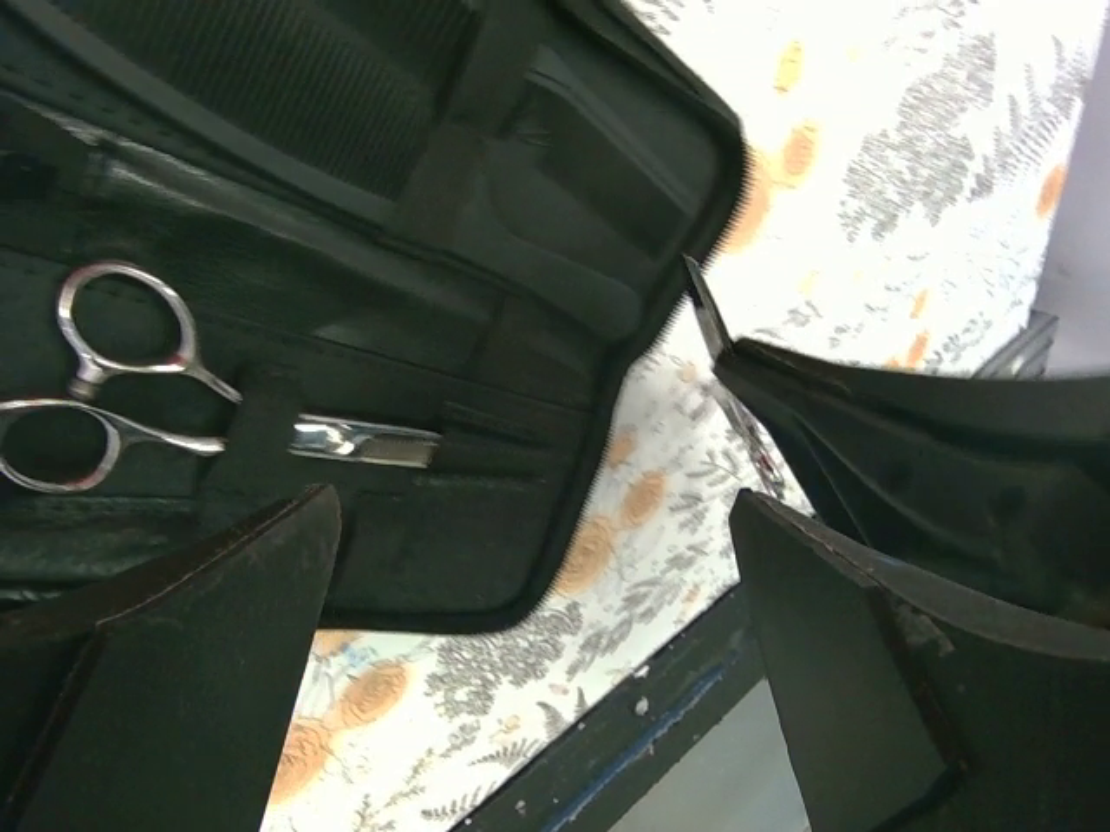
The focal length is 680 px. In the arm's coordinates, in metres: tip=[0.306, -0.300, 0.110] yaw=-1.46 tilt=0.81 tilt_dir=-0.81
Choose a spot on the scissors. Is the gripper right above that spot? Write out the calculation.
Scissors: at (325, 437)
Spot straight below the gripper: (366, 396)
Offset right in the picture ≈ -0.016 m
Offset up in the picture ≈ -0.007 m
Picture right, in the arm's axes = (cos(yaw), sin(yaw)) = (cos(-1.46), sin(-1.46)) = (0.111, -0.994)
Picture up, in the arm's axes = (-sin(yaw), cos(yaw)) = (0.994, 0.111)
Move = offset right * picture right + offset up * picture up = -0.016 * (0.111, -0.994) + (-0.007) * (0.994, 0.111) = (-0.009, 0.015) m
New position = tip + move = (0.306, -0.300) + (-0.009, 0.015) = (0.297, -0.285) m
Distance to move = sqrt((-0.009)^2 + 0.015^2) = 0.017 m
Lined up (within 0.02 m)? 0.017 < 0.02, so yes
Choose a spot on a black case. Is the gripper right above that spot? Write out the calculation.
Black case: at (422, 212)
Spot straight below the gripper: (366, 396)
Offset right in the picture ≈ 0.018 m
Offset up in the picture ≈ 0.053 m
Picture right, in the arm's axes = (cos(yaw), sin(yaw)) = (cos(-1.46), sin(-1.46)) = (0.111, -0.994)
Picture up, in the arm's axes = (-sin(yaw), cos(yaw)) = (0.994, 0.111)
Move = offset right * picture right + offset up * picture up = 0.018 * (0.111, -0.994) + 0.053 * (0.994, 0.111) = (0.055, -0.012) m
New position = tip + move = (0.306, -0.300) + (0.055, -0.012) = (0.361, -0.312) m
Distance to move = sqrt(0.055^2 + (-0.012)^2) = 0.056 m
Lined up (within 0.02 m)? 0.056 >= 0.02, so no
